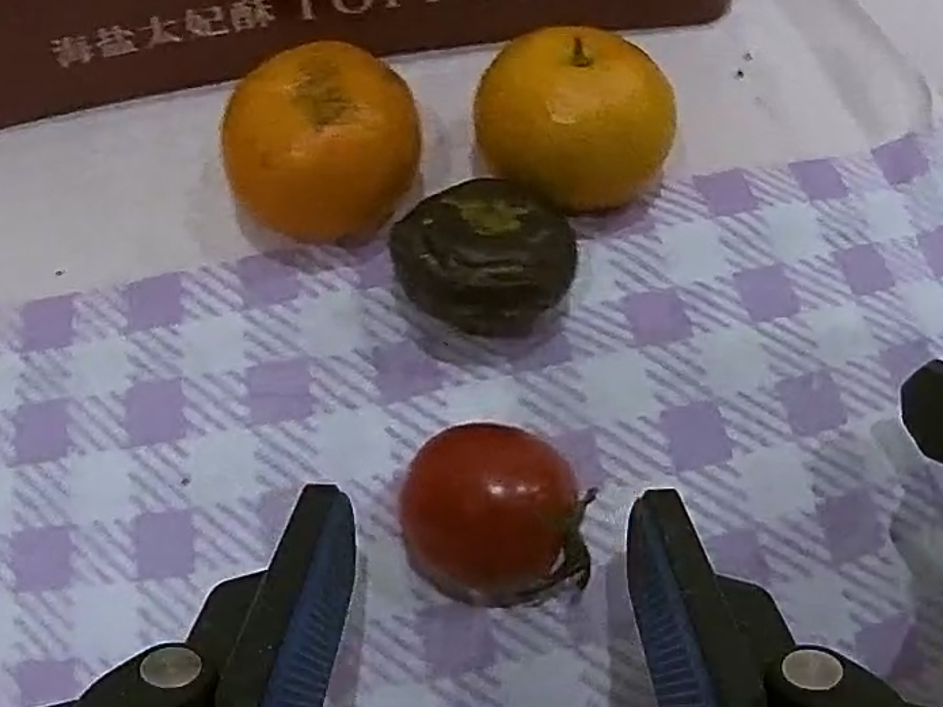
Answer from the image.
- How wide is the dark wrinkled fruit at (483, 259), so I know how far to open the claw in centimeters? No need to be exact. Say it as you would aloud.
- three centimetres
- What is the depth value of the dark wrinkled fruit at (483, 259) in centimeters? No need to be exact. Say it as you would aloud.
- fifteen centimetres
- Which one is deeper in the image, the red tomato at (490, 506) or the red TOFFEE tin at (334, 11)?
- the red TOFFEE tin
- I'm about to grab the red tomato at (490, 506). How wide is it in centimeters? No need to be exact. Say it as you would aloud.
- three centimetres
